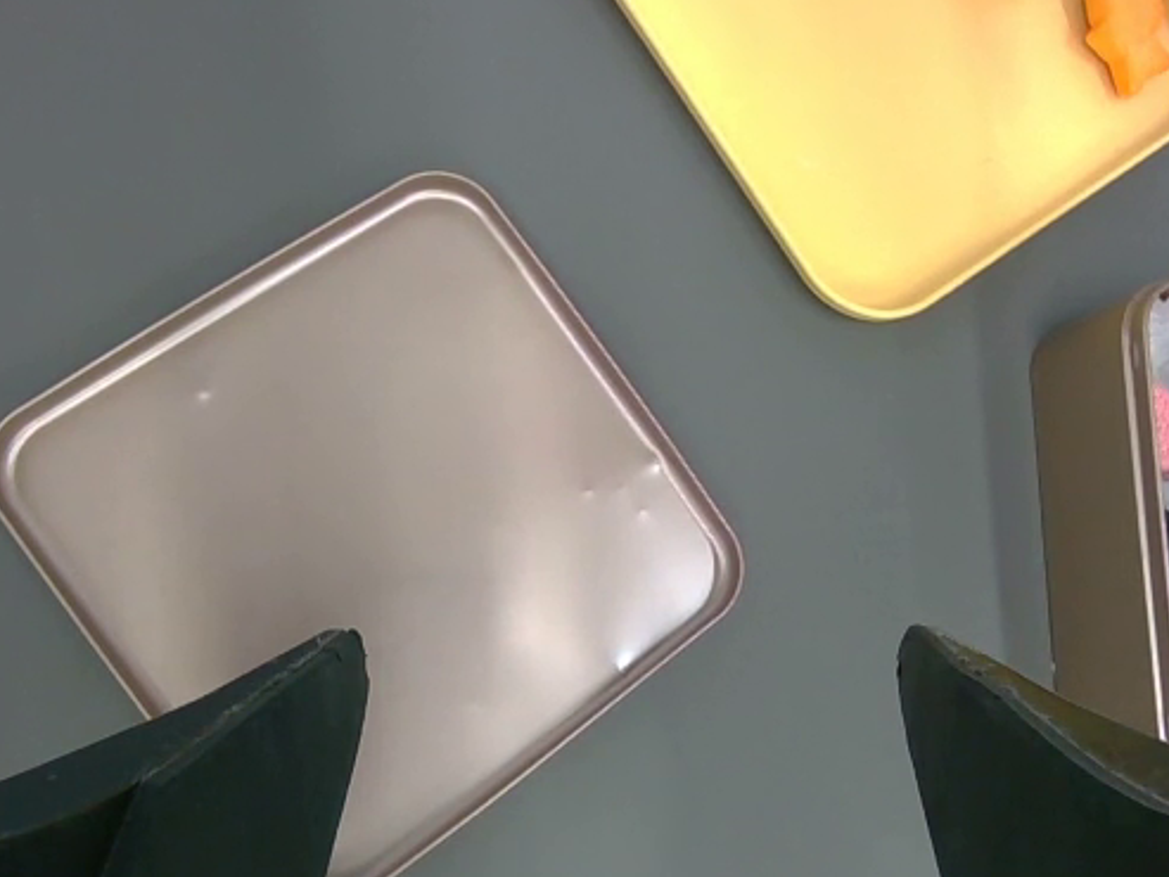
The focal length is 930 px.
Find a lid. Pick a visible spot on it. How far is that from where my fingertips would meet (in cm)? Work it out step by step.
Where the fingertips would meet: pixel (629, 652), depth ≈ 14.9 cm
Lid: pixel (352, 555), depth ≈ 30.9 cm
Forward = object depth - fingertip depth = 30.9 - 14.9 = 16.0 cm
Right of the fingertips ≈ -9.2 cm
Down from the fingertips ≈ -1.1 cm
Distance = √(forward² + right² + down²) = √(16.0² + (-9.2)² + (-1.1)²) = 18.5 cm
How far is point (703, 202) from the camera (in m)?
0.347
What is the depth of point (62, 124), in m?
0.304
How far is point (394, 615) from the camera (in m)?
0.310
